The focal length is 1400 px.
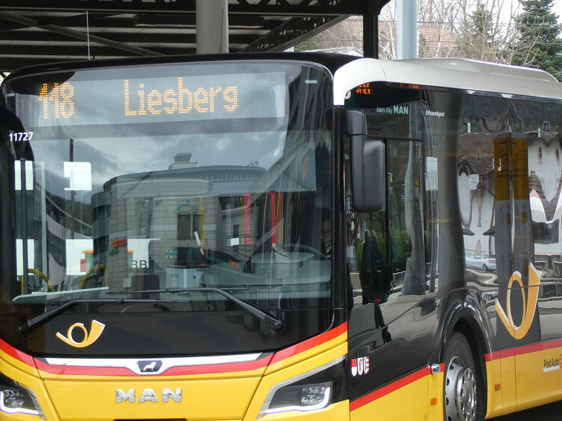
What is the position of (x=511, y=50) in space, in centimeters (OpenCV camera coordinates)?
(922, -644, 5564)

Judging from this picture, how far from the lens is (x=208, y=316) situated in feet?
29.8

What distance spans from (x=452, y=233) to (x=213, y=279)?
7.17 ft

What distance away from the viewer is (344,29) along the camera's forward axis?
68.0m

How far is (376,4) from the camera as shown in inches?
863

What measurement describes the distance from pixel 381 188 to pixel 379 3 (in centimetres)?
1330

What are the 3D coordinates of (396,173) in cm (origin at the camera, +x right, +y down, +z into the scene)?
(80, -25, 966)

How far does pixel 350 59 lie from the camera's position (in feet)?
30.9

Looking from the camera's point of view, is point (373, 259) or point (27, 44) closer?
point (373, 259)

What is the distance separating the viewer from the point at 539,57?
63.2 meters

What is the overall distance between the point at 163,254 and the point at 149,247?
4.3 inches

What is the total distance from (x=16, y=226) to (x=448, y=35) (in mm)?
47150

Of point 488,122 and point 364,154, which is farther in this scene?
point 488,122

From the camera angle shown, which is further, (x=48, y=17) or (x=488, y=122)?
(x=48, y=17)

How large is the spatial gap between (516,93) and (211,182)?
12.0ft

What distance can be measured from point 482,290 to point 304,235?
7.85ft

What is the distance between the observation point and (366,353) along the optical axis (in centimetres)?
922

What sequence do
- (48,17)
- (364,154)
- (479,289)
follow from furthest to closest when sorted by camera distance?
(48,17) > (479,289) > (364,154)

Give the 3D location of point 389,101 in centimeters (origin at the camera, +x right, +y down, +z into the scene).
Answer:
(75, -76, 966)

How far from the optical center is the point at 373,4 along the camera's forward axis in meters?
21.9

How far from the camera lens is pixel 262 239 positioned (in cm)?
898

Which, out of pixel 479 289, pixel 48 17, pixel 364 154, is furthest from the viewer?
pixel 48 17

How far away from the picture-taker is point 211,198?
9113 mm
